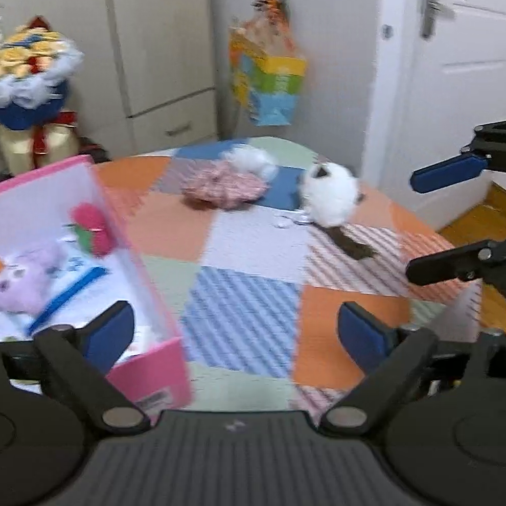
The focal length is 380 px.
- If the arm picks up objects in order from the left of the image to the right, which does it grab first, the lilac plush @ (19, 289) or the round white plush @ (331, 196)?
[A] the lilac plush
[B] the round white plush
- A
- After a vertical flip (top swapped with bottom), which half of the image would the round white plush @ (331, 196) be in, left or right?
[A] right
[B] left
- A
- Suppose the image is a map with north at the top. Is the lilac plush @ (19, 289) north of the round white plush @ (331, 196)?
[A] no
[B] yes
- A
- Measuring distance in pixels from the image's bottom edge, which of the round white plush @ (331, 196) or the lilac plush @ (19, 289) is farther?
[A] the lilac plush
[B] the round white plush
- B
